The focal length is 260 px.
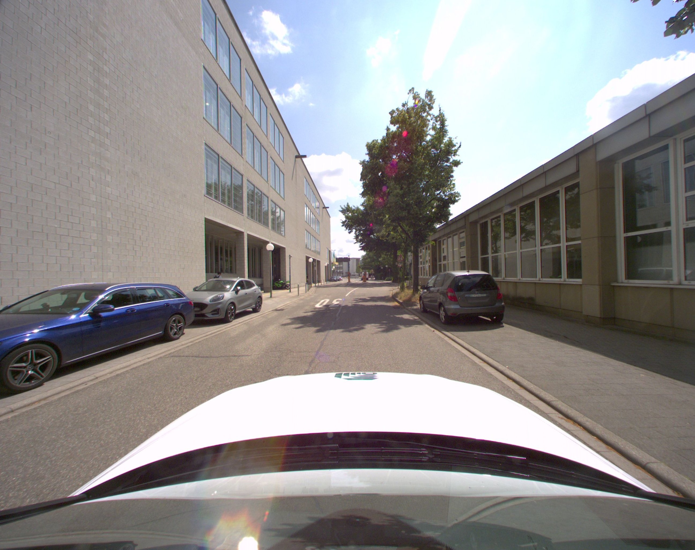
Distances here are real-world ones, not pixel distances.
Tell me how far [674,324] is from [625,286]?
1.24 m

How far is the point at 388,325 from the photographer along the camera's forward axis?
25.8 feet

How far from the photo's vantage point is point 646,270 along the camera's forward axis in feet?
21.4

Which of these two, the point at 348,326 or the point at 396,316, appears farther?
the point at 396,316

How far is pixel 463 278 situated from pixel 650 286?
12.7 ft

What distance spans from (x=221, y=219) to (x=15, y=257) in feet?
32.9

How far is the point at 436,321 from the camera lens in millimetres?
8357

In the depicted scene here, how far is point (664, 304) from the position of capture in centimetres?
560

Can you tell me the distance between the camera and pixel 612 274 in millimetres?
6722

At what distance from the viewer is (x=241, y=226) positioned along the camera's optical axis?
18.5m

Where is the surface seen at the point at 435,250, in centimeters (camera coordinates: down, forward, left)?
(-189, 2208, -708)

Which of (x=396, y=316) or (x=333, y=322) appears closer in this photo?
(x=333, y=322)

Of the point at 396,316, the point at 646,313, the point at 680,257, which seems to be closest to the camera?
the point at 680,257

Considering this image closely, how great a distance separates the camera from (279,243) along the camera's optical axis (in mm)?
27461

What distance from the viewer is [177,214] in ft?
39.3

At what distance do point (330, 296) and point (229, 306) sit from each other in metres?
10.1

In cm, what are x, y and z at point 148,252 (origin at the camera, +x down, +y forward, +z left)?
(-81, 1032, 811)

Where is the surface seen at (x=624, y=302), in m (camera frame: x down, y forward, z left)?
(0.71, 6.44, -6.75)

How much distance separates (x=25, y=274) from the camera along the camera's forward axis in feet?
21.3

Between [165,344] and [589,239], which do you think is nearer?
[165,344]

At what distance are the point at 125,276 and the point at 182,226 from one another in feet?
12.6

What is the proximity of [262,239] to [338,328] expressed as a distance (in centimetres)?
1787

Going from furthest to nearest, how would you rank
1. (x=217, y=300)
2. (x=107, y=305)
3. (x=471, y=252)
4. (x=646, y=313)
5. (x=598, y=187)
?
(x=471, y=252) → (x=217, y=300) → (x=598, y=187) → (x=646, y=313) → (x=107, y=305)
